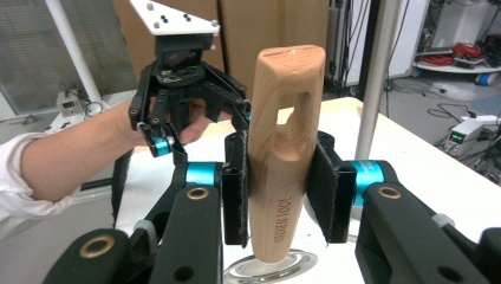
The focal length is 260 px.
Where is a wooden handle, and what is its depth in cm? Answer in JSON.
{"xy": [290, 66], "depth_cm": 7.1}
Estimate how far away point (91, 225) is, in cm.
127.8
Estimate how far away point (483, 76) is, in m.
2.212
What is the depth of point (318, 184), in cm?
9.0
